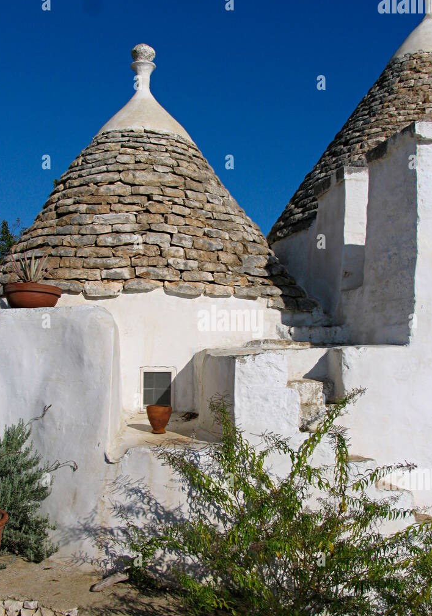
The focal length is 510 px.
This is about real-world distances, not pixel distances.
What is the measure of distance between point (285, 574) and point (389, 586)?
796mm

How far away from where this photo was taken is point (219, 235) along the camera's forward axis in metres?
7.59

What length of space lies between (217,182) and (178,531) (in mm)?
5978

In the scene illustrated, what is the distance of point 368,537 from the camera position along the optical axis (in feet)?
12.5

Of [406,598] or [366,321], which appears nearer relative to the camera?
[406,598]

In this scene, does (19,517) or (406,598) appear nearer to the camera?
(406,598)

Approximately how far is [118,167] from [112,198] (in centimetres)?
63

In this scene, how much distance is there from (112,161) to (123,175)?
1.41 ft

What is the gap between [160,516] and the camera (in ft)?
14.3

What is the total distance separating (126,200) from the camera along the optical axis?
746 cm

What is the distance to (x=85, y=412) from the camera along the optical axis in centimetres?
480

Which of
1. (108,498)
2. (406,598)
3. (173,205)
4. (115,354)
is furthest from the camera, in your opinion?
(173,205)

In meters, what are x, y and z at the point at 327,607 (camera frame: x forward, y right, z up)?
(3.88, 0.89, -2.39)

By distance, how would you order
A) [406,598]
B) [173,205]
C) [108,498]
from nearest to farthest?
1. [406,598]
2. [108,498]
3. [173,205]

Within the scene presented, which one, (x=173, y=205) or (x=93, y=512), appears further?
(x=173, y=205)

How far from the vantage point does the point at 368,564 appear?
3.60 meters

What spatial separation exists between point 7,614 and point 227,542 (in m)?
1.86

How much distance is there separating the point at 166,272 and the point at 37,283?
1.64m

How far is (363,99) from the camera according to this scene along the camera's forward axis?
10253 mm

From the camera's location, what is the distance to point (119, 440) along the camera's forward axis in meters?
5.12

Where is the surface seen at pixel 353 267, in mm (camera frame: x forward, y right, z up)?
(7233, 1943, 558)

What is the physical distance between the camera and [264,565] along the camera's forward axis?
3.96 metres

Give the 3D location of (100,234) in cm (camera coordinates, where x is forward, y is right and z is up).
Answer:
(715, -158, 99)
